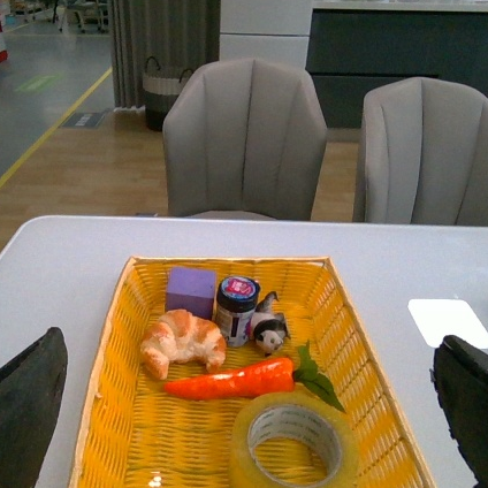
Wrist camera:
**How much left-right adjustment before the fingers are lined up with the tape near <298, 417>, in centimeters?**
right by 8.1 cm

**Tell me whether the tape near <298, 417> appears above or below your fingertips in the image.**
below

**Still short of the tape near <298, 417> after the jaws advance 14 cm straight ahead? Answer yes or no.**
yes

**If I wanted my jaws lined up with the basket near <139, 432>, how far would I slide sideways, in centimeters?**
left by 7.2 cm

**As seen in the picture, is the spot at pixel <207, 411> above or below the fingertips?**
below

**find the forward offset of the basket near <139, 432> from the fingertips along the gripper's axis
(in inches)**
8.9 in

